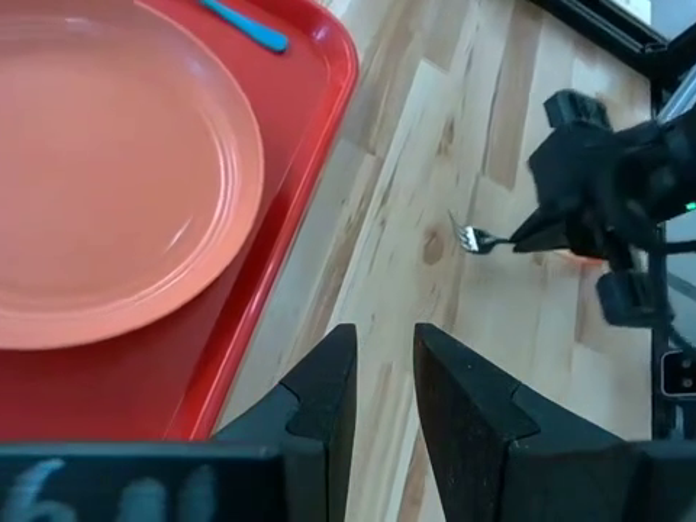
Input: Give me the depth of the spot at (609,367).
Output: 16.6 inches
Input: Is the spot at (392,355) farther from the camera than the spot at (606,419), or is it the other way around?
Output: the spot at (606,419)
Input: Can you estimate how far the spot at (606,419) is from the spot at (392,355)?
Output: 8.2 inches
